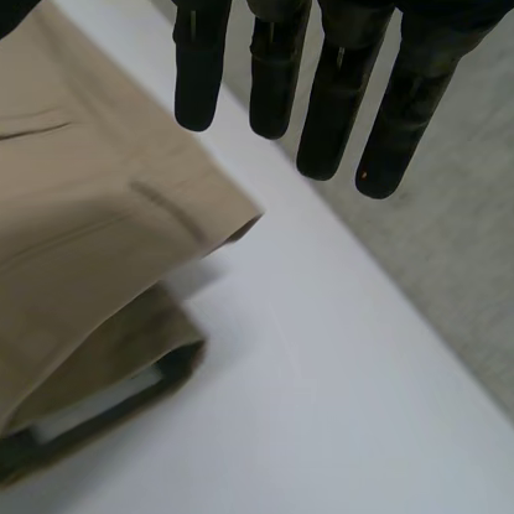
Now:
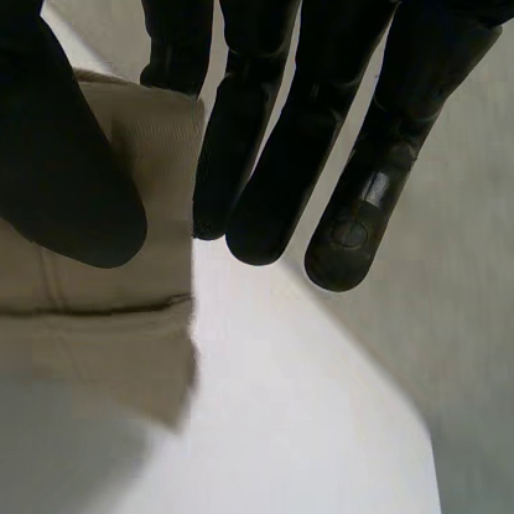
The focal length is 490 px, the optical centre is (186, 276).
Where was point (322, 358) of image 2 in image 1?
[481, 448]
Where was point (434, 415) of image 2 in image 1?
out of view
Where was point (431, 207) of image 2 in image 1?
out of view
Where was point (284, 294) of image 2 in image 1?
[436, 368]
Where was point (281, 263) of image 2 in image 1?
[431, 330]
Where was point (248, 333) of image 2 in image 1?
[401, 419]
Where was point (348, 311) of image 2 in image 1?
[510, 392]
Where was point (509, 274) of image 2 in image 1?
out of view
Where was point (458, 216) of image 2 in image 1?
out of view
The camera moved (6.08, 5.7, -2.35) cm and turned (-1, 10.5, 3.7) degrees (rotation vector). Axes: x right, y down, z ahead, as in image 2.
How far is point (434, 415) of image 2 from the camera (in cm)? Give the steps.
In image 1: out of view, so can't triangulate
Depth by eye ≈ 64.3 cm
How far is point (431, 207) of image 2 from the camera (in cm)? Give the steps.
In image 1: out of view, so can't triangulate
Depth by eye ≈ 58.5 cm
